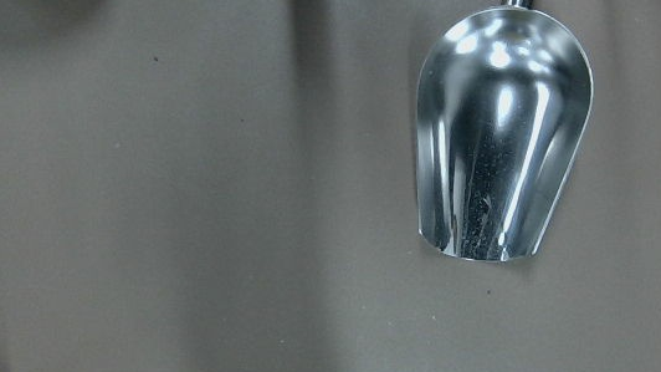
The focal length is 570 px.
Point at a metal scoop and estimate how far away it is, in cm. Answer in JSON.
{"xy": [505, 82], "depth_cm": 32.3}
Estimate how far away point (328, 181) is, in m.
0.357
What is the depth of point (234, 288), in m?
0.355
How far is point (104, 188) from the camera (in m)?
0.355
